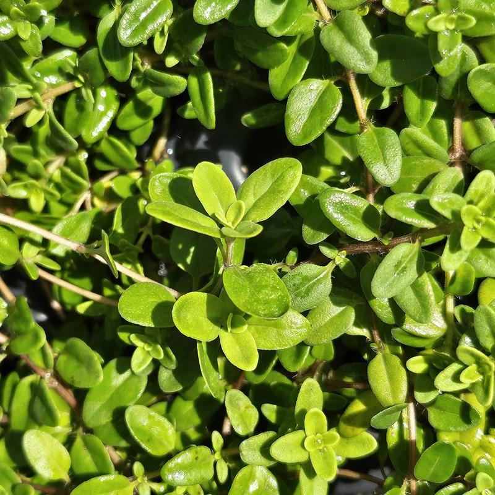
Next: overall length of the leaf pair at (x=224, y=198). approx. 0.6 inches
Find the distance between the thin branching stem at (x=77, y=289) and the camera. approx. 4.5 inches
